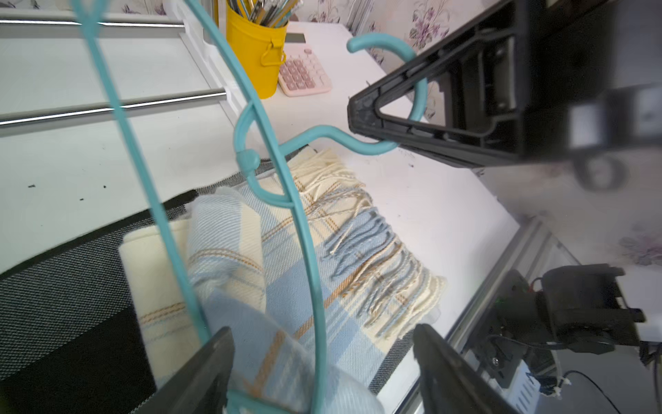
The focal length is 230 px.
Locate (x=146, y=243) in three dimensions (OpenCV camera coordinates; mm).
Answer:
(-170, 34, 219)

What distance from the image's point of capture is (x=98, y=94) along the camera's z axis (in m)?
0.314

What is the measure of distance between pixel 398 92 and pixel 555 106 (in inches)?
2.53

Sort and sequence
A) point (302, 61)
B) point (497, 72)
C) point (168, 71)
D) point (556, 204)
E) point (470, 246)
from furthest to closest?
point (556, 204)
point (302, 61)
point (470, 246)
point (168, 71)
point (497, 72)

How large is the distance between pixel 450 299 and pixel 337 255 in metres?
0.213

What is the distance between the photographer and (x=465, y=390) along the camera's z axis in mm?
63

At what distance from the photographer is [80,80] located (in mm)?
314

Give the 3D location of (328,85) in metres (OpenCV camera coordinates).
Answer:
(0.004, -0.239, 0.498)

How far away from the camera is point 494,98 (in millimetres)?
106

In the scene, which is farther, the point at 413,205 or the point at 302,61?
the point at 302,61

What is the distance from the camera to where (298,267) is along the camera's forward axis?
0.888 ft

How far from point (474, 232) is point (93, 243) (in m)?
0.574

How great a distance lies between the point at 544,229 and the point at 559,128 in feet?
2.095

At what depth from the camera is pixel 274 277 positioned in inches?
10.27

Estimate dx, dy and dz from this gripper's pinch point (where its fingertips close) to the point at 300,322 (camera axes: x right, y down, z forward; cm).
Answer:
(-2.8, 6.7, 15.2)

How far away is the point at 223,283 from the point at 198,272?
0.020 m

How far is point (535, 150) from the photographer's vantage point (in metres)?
0.097

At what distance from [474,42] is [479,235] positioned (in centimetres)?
44.9

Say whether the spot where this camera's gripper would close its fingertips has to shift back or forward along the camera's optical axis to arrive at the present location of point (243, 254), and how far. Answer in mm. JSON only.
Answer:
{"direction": "forward", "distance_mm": 117}

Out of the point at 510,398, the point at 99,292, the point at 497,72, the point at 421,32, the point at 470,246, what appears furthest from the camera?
the point at 421,32

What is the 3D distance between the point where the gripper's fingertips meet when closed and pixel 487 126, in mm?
112

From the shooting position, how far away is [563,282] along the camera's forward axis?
296 mm

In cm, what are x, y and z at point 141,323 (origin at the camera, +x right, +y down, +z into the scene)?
(-15.6, 9.4, 19.5)

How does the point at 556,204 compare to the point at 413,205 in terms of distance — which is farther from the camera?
the point at 556,204

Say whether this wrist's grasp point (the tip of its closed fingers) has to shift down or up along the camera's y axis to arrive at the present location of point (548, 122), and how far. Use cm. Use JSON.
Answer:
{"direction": "up", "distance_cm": 8.1}

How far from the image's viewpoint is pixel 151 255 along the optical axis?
8.53 inches
